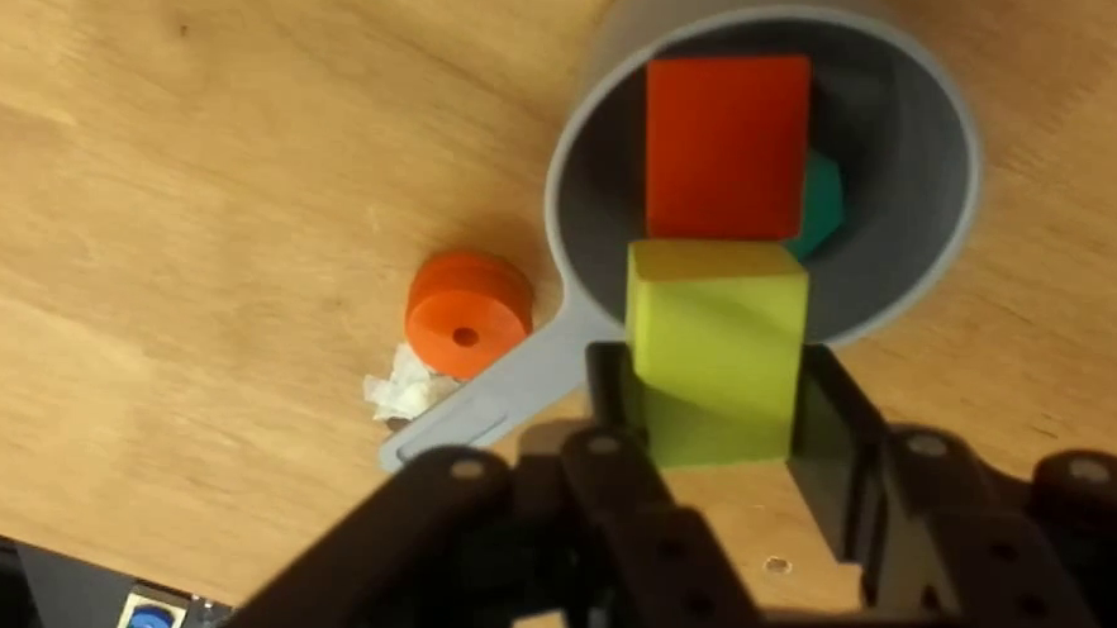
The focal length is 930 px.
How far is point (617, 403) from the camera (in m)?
0.142
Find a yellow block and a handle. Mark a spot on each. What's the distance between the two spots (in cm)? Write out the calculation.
Yellow block: pixel (717, 294), depth ≈ 15.2 cm
Handle: pixel (537, 372), depth ≈ 22.1 cm
Offset in the image plane ≈ 3.5 cm
Depth offset = 22.1 - 15.2 = 6.9 cm
Total distance = √(offset in the image plane² + depth offset²) = √(3.5² + 6.9²) = 7.7 cm
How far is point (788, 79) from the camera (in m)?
0.164
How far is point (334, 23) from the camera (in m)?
0.230
